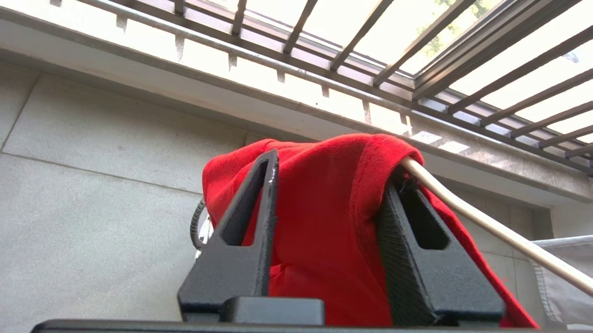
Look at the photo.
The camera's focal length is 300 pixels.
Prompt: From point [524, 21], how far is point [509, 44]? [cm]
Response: Around 5.2 cm, point to point.

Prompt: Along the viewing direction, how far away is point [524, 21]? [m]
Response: Point [524, 21] sits about 0.610 m away.

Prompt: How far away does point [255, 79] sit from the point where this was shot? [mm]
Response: Somewhere near 762 mm.

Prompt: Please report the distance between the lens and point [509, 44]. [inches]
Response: Around 25.8 in.

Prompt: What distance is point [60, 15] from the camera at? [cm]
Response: Looks like 59.6 cm.

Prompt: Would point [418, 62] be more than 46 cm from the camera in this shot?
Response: Yes

